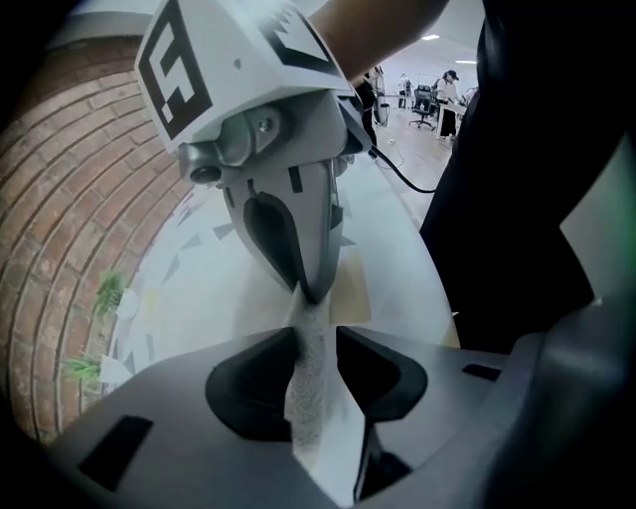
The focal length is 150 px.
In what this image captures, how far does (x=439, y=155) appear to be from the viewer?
1.847m

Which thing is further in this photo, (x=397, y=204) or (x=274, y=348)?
(x=397, y=204)

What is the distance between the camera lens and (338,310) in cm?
13.1

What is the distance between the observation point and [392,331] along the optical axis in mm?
110

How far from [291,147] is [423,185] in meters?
2.058

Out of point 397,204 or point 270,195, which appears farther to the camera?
point 397,204

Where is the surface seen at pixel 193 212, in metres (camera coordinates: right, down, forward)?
(-0.327, -0.117, 0.332)

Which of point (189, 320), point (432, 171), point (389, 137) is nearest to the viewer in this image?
point (189, 320)

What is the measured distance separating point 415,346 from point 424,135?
4455 millimetres

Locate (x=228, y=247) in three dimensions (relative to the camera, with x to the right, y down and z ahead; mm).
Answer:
(-135, -13, 214)

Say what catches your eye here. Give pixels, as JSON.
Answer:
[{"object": "towel", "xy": [306, 374]}]

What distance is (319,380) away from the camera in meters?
0.076

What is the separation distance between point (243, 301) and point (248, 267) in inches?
1.77

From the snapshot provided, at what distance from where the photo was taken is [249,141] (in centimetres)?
7.1

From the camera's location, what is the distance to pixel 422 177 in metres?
1.547

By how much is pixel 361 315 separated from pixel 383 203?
0.159m

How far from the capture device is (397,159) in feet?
6.102

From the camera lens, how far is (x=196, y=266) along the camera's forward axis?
0.676ft
